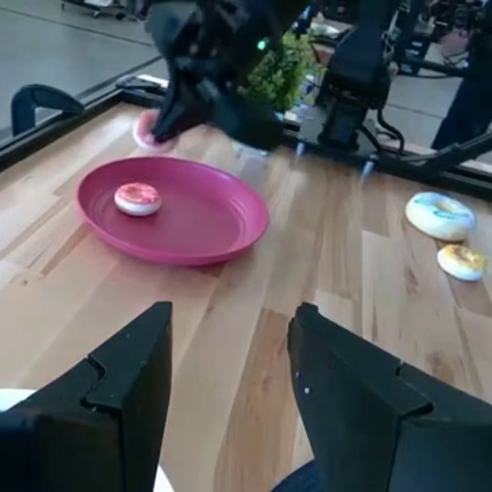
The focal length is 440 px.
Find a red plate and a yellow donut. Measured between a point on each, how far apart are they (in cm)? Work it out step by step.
Red plate: at (209, 223), depth: about 48.0 cm
Yellow donut: at (461, 261), depth: about 47.7 cm
Difference in the image plane: about 27.6 cm
Depth difference = 48.0 - 47.7 = 0.3 cm
Straight-line distance = sqrt(difference in the image plane^2 + depth difference^2) = sqrt(27.6^2 + 0.3^2) = 27.6 cm
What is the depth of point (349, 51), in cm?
61.6
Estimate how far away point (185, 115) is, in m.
0.431
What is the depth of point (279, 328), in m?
0.367
